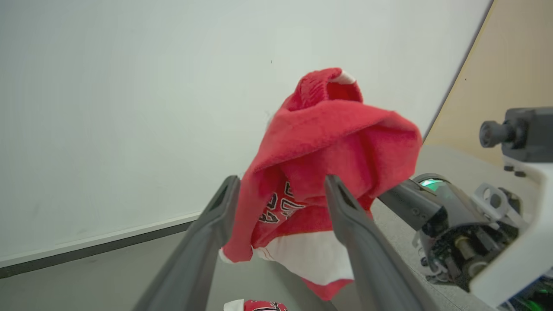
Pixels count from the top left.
1. Is point (154, 56) less than 100 centimetres out from the lens? True or false?
true
2. Let me know the depth of point (267, 98). Tell me briefly.
Its depth is about 70.6 centimetres.
3. 27 centimetres — is point (164, 180) closer than that to the camera? True or false?
false
